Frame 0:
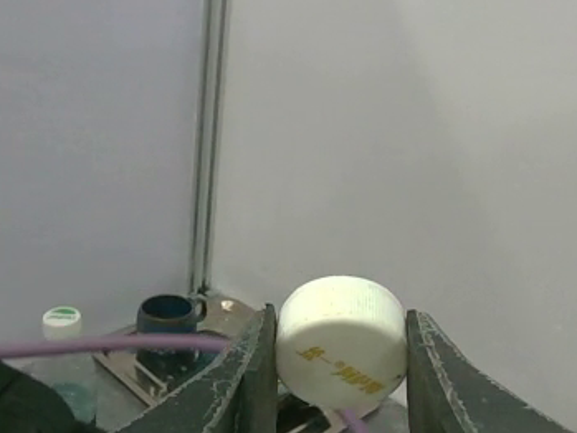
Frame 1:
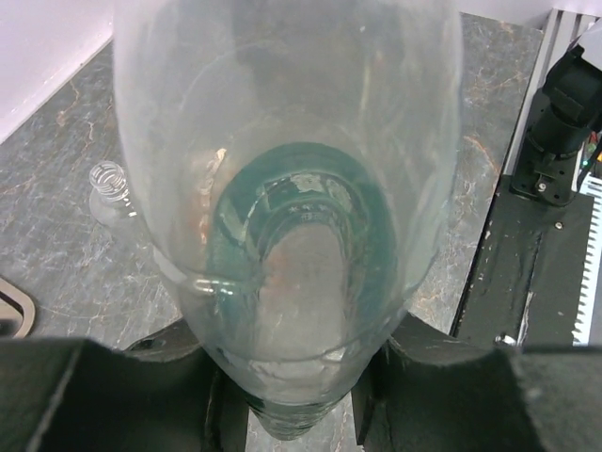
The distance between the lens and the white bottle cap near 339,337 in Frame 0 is 5.1 in.
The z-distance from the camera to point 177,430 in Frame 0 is 3.3 in.
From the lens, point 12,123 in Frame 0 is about 33.0 in away.
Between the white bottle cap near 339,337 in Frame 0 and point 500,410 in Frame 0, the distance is 1.9 in.
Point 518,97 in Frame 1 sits 21.8 in from the camera.
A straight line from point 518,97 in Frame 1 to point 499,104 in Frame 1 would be 1.3 in long.
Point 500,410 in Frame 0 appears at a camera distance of 3.4 in.
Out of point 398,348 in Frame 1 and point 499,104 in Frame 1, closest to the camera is point 398,348 in Frame 1.
